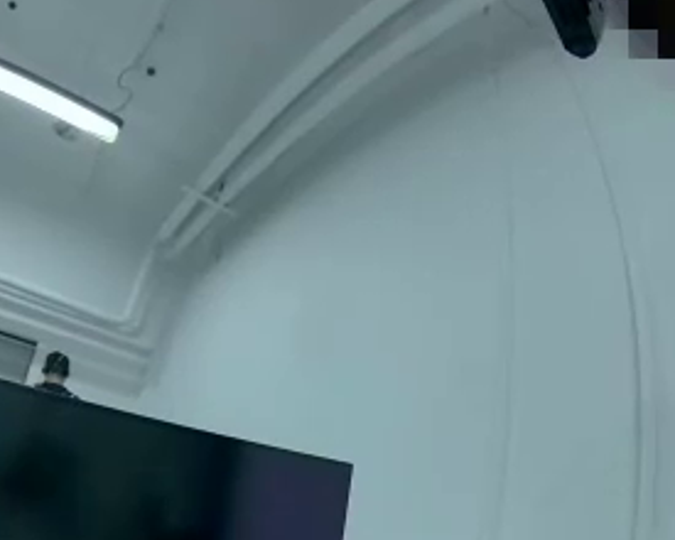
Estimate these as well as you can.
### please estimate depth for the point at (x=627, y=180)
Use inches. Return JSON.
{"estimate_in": 33.6}

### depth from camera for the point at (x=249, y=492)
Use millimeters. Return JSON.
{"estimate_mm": 420}

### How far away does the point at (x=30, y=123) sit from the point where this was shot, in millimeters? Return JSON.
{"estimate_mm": 2582}

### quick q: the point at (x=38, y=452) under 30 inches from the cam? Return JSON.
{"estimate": true}

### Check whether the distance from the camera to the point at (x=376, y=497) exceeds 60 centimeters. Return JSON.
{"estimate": true}

